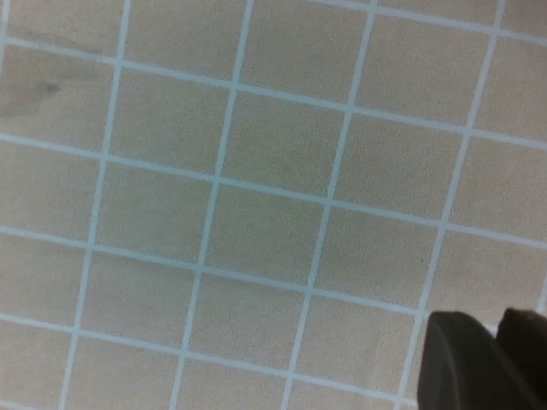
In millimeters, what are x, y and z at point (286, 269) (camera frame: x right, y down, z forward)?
(6, 28, 274)

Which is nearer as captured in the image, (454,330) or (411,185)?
(454,330)

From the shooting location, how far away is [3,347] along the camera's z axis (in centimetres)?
27.9

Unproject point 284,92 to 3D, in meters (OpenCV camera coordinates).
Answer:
(0.005, -0.047, 0.263)

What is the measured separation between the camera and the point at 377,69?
26.2 centimetres

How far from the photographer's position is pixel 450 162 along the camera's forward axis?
0.268 metres

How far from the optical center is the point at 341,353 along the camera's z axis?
0.916ft

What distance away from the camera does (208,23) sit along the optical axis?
0.259m

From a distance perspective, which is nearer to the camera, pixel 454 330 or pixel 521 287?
pixel 454 330

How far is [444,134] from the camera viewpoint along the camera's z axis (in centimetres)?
26.6

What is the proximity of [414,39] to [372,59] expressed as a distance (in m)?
0.018

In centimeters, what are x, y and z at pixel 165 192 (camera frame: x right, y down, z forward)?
(-4.7, -0.6, 26.9)

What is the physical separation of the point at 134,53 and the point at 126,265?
9.1 centimetres

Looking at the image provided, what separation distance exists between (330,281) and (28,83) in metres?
0.155

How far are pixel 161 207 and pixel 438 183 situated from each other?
0.119 metres

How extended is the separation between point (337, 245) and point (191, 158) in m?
0.073

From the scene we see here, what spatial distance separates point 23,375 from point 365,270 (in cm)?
16.1

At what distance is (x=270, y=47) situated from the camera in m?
0.260

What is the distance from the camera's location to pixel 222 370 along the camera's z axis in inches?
11.03

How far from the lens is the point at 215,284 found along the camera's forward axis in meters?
0.275

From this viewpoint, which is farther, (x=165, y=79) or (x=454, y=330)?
(x=165, y=79)
